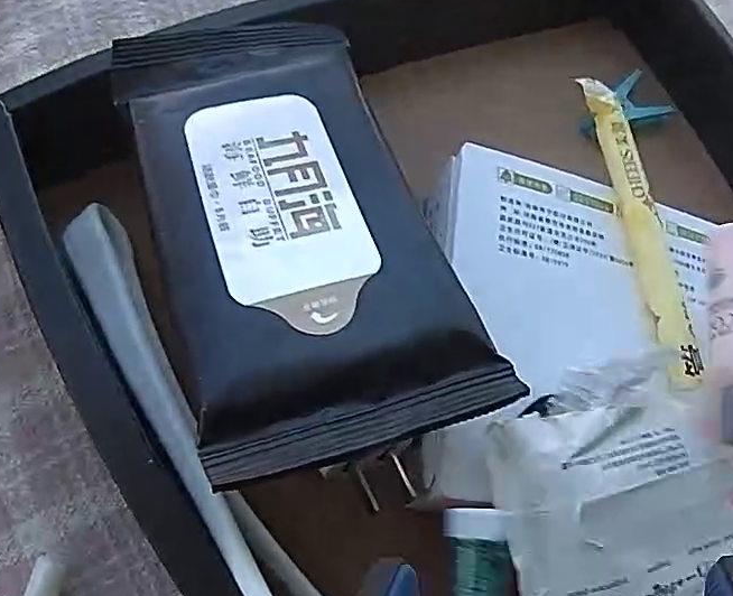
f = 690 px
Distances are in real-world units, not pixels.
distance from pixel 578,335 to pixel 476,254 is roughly 1.7 inches
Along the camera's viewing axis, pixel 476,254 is 8.5 inches out.
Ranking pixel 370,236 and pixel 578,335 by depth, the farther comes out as pixel 578,335.
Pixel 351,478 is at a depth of 8.5 inches.
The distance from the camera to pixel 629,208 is 9.2 inches.
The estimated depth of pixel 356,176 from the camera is 7.5 inches.
